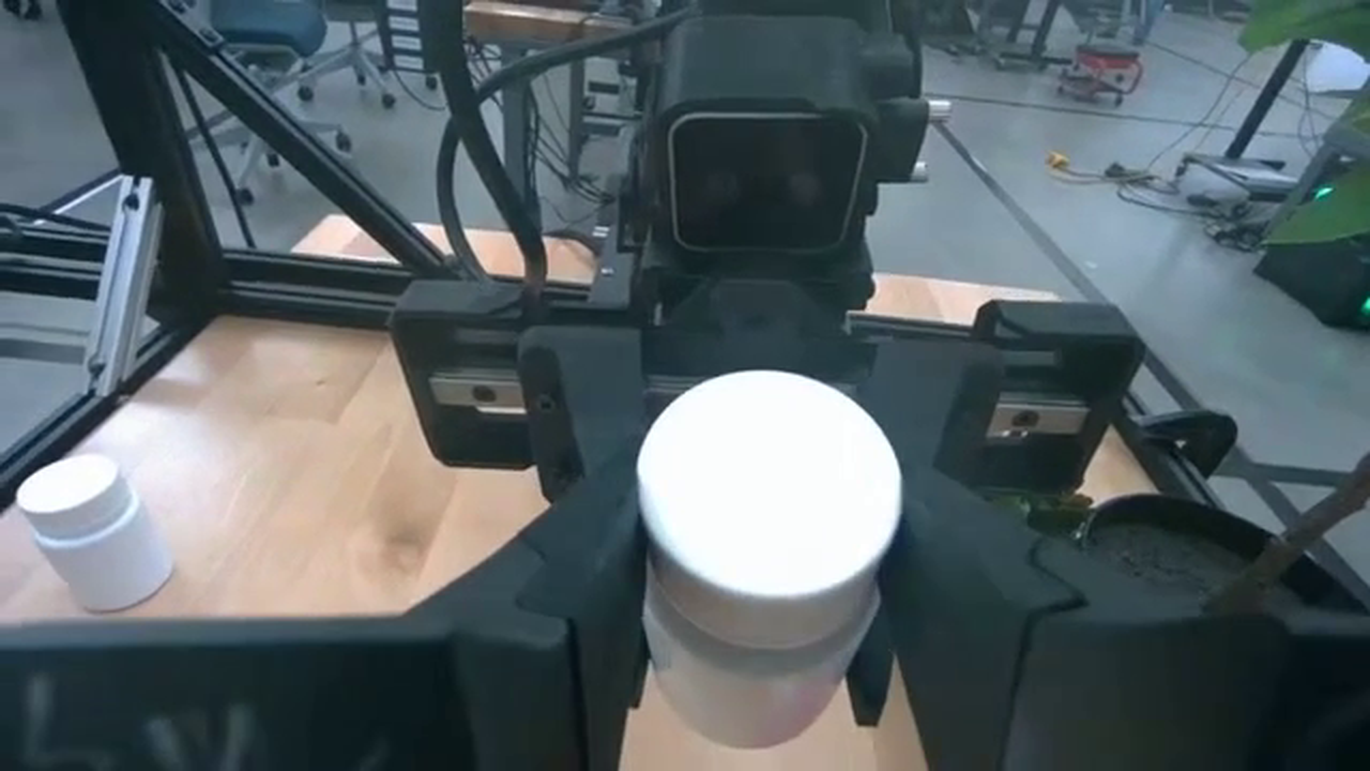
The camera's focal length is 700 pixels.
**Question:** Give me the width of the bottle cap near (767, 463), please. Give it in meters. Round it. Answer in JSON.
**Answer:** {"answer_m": 0.03}

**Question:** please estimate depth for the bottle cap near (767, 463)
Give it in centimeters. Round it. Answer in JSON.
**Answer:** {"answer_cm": 9}

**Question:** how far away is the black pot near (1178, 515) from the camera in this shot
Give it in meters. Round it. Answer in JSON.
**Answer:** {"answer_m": 0.34}

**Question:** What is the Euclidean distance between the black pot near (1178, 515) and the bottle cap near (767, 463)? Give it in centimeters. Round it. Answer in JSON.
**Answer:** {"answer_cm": 34}

